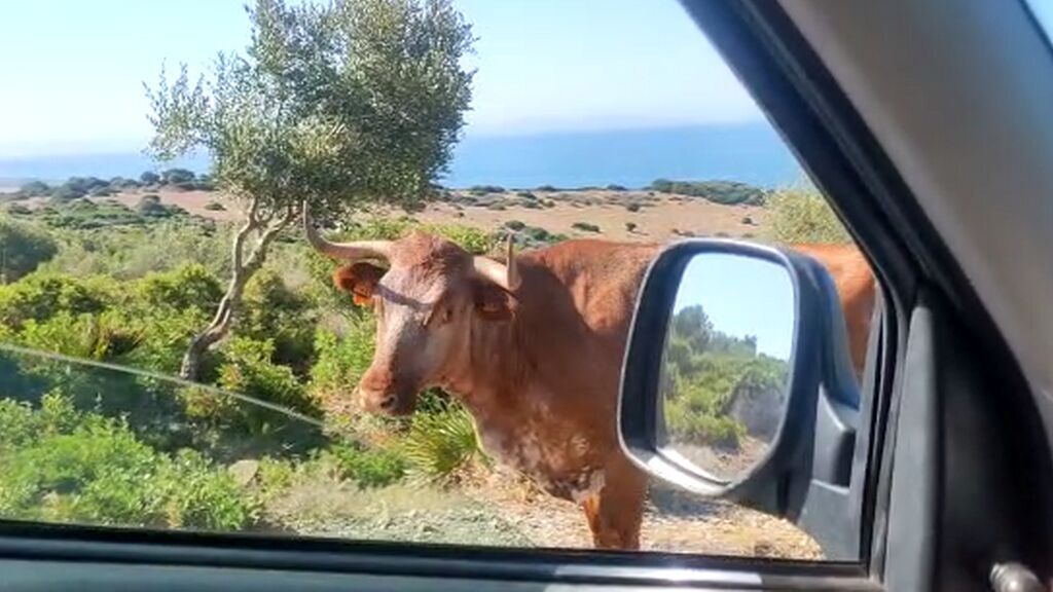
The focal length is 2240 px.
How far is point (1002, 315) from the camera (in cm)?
150.5
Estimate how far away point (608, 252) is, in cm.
187.5
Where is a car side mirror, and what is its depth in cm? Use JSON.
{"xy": [741, 381], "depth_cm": 174.6}
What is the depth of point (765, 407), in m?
1.714
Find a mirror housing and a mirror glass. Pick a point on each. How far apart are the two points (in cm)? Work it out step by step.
Mirror housing: pixel (807, 413), depth ≈ 167.8 cm
Mirror glass: pixel (726, 365), depth ≈ 175.8 cm
Offset in the image plane ≈ 6.4 cm
Depth offset = 175.8 - 167.8 = 8.0 cm
Distance = sqrt(offset in the image plane^2 + depth offset^2) = sqrt(6.4^2 + 8.0^2) = 10.2 cm
